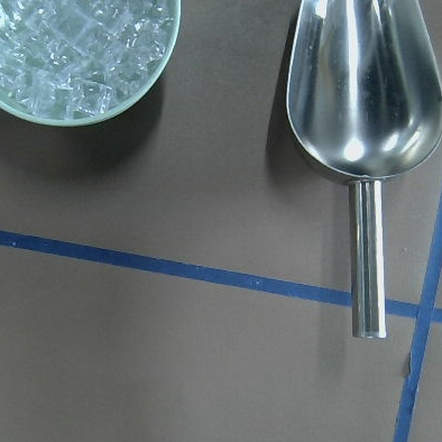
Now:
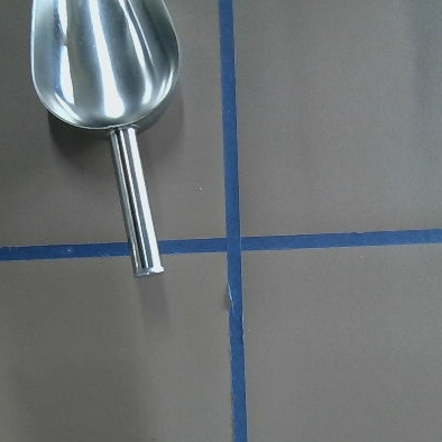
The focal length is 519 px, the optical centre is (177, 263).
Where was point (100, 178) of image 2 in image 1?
[306, 216]
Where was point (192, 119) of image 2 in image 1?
[413, 177]
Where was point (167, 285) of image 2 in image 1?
[349, 339]
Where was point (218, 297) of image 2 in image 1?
[397, 363]
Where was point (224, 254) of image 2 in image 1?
[414, 320]
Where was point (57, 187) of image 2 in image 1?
[260, 215]
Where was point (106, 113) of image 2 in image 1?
[344, 155]
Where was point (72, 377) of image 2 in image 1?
[231, 412]
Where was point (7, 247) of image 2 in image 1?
[194, 265]
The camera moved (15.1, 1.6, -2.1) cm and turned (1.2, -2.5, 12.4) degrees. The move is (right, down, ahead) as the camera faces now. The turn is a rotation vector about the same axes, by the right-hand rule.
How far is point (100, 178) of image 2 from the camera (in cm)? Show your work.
Same point in image 1: (306, 216)
Lens distortion: small
Without the rotation = (306, 216) rotated by (-1.2, 2.5, -12.4) degrees = (318, 197)
Disparity in x = 318 − 100 = 218 px
Pixels from centre = 318 − 177 = 141 px
Depth = (focal length × move right − pixels from centre × move ahead) ÷ disparity = (519 × 15.1 − 141 × (-2.1)) ÷ 218 = (7836.9 − (-296.1)) ÷ 218 = 8133 ÷ 218 = 37.3 cm
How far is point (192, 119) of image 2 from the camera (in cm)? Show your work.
Same point in image 1: (413, 177)
Lens distortion: small
Without the rotation = (413, 177) rotated by (-1.2, 2.5, -12.4) degrees = (416, 135)
Disparity in x = 416 − 192 = 224 px
Pixels from centre = 416 − 177 = 239 px
Depth = (focal length × move right − pixels from centre × move ahead) ÷ disparity = (519 × 15.1 − 239 × (-2.1)) ÷ 224 = (7836.9 − (-501.9)) ÷ 224 = 8338.8 ÷ 224 = 37.2 cm
